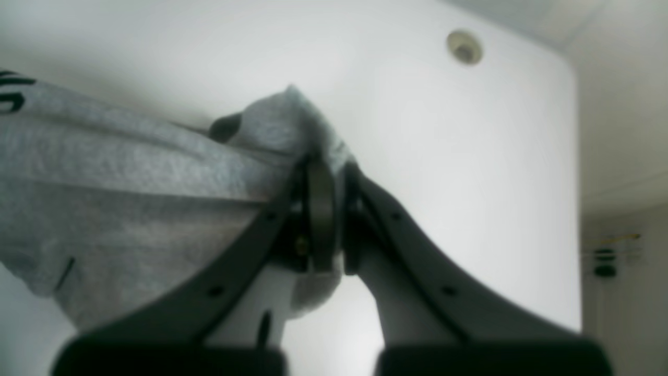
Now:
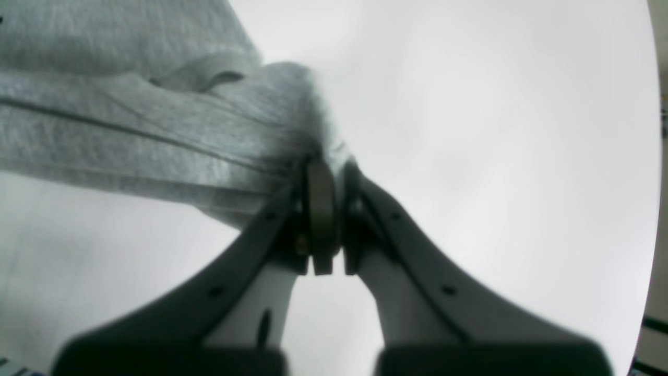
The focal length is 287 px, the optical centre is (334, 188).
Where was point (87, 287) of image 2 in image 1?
out of view
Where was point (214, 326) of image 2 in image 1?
on the gripper
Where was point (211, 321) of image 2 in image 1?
on the gripper
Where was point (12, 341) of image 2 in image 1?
out of view
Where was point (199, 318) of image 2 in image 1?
on the gripper
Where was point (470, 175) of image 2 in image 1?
hidden
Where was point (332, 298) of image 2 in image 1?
out of view
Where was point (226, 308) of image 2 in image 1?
on the gripper
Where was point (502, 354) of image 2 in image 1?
on the gripper
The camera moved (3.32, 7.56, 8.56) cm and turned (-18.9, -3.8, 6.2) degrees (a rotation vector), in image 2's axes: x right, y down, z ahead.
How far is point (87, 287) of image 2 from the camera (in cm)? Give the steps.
Match in image 1: out of view, so can't triangulate
Depth: about 20.1 cm
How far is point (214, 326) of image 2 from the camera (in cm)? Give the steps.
Match in image 1: it moves with the camera, so can't triangulate
Depth: about 4.9 cm
